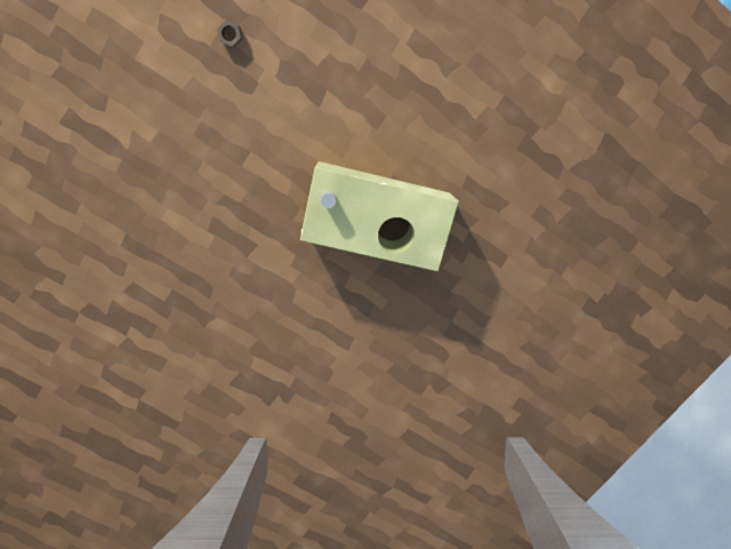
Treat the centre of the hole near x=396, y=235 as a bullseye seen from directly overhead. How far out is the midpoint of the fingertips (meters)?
0.029 m

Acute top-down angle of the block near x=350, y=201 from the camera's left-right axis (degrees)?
13°

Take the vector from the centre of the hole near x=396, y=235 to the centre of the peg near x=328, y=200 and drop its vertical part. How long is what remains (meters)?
0.048 m

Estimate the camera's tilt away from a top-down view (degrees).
18°

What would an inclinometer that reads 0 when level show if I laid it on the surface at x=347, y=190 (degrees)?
0°

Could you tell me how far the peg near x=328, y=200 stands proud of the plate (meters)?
0.010 m

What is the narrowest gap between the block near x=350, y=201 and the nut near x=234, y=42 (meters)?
0.086 m

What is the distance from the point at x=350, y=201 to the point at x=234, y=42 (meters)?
0.119 m

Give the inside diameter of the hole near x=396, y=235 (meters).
0.023 m

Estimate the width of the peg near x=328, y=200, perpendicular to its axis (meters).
0.009 m

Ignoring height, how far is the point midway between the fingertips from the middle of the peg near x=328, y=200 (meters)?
0.054 m

